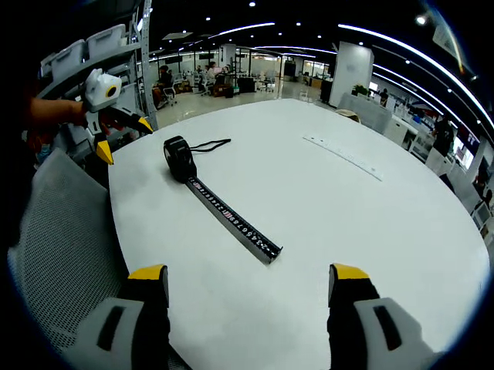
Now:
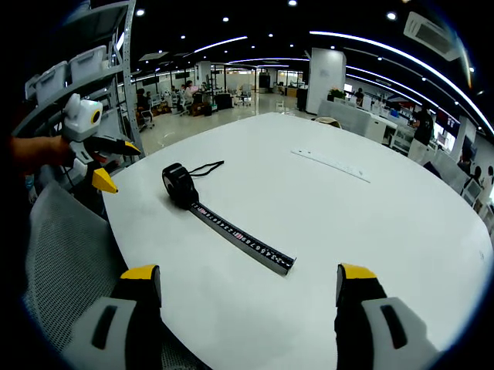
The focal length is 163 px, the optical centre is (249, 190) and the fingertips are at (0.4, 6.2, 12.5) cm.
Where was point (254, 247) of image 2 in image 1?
[240, 229]
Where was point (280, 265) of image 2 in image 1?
[264, 252]
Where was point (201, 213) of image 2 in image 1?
[195, 187]
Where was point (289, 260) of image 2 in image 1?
[275, 248]
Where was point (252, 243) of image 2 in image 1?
[240, 224]
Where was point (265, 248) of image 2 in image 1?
[252, 231]
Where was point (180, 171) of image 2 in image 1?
[180, 143]
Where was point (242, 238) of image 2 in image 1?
[231, 218]
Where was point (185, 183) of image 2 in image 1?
[183, 156]
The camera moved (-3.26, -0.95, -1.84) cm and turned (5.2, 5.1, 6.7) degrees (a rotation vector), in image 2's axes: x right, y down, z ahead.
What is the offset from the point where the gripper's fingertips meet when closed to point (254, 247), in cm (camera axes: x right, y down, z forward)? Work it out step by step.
In image 1: (240, 229)
Lens distortion: small
Corrected for the turn = (240, 229) rotated by (-5.2, -5.1, -6.7) degrees = (231, 247)
Shift in x = 231 - 254 = -23 px
Pixels from centre = 231 - 249 = -18 px
Depth = (focal length × move right - pixels from centre × move ahead) / shift = (163 × (-3.26) - (-18) × (-1.84)) / (-23) = (-531.38 - 33.12) / (-23) = -564.5 / (-23) = 24.5 cm
Right of the camera ≈ 0.7 cm
Down from the camera ≈ 9.0 cm
Offset = (right, down, depth) - fingertips = (0.7, 9.0, 24.5) - (0.4, 6.2, 12.5) = (0.3, 2.8, 12.0) cm
Is that point where the fingertips would close? no
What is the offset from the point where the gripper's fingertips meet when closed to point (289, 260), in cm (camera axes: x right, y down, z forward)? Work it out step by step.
In image 1: (275, 248)
Lens distortion: too large to triangulate
Estimated depth ≈ 22.6 cm
Right of the camera ≈ 6.1 cm
Down from the camera ≈ 10.6 cm
Offset = (right, down, depth) - fingertips = (6.1, 10.6, 22.6) - (0.4, 6.2, 12.5) = (5.7, 4.4, 10.1) cm
Is that point where the fingertips would close? no
